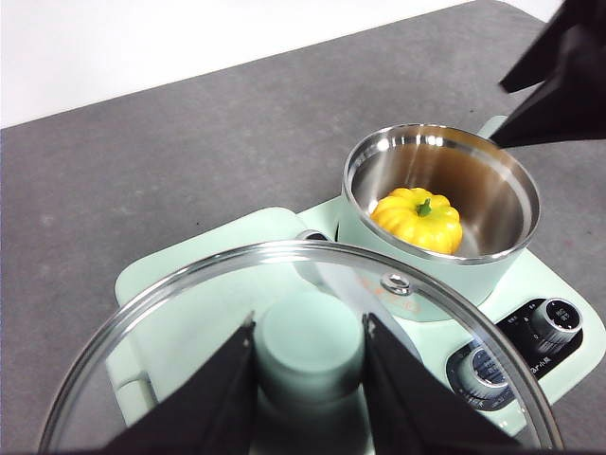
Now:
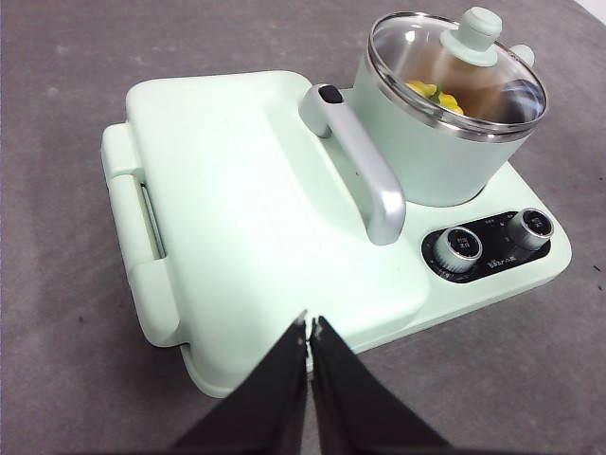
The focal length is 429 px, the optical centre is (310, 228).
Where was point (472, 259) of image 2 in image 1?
[506, 384]
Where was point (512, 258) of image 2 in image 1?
[546, 359]
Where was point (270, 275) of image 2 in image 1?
out of view
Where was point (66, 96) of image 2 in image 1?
[59, 271]
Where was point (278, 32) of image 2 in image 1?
[254, 139]
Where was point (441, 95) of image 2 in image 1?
[430, 199]
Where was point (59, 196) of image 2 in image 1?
hidden
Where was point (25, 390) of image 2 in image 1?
out of view
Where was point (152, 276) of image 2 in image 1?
out of view
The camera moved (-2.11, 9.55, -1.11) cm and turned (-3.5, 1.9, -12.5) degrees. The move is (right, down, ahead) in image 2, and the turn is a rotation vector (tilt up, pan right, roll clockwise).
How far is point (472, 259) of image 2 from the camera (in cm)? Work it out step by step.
In image 1: (506, 384)
Lens distortion: small
With the camera's turn undone = (506, 384) rotated by (3.5, -1.9, 12.5) degrees = (451, 389)
Disparity in y = 389 - 259 = 130 px
Pixels from centre = 389 - 228 = 161 px
Depth = (focal length × move down - pixels from centre × move ahead) / disparity = (429 × 9.55 - 161 × (-1.11)) / 130 = (4096.95 - (-178.71)) / 130 = 4275.66 / 130 = 32.9 cm
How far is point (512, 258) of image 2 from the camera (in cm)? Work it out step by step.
In image 1: (546, 359)
Lens distortion: small
With the camera's turn undone = (546, 359) rotated by (3.5, -1.9, 12.5) degrees = (494, 374)
Disparity in y = 374 - 258 = 116 px
Pixels from centre = 374 - 228 = 146 px
Depth = (focal length × move down - pixels from centre × move ahead) / disparity = (429 × 9.55 - 146 × (-1.11)) / 116 = (4096.95 - (-162.06)) / 116 = 4259.01 / 116 = 36.7 cm
